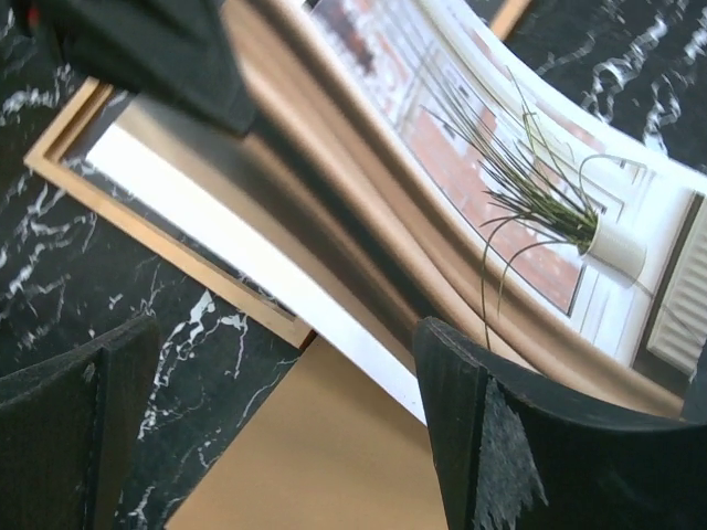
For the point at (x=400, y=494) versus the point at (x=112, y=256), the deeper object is the point at (x=112, y=256).
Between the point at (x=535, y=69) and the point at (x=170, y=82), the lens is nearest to the point at (x=170, y=82).
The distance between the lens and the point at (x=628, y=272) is 15.4 in.
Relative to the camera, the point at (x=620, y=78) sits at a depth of 17.2 in.
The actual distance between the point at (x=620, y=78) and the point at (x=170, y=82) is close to 16.2 in.
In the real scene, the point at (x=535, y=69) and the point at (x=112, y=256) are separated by 16.6 in, point to point.
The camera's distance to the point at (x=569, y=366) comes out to 14.7 in.
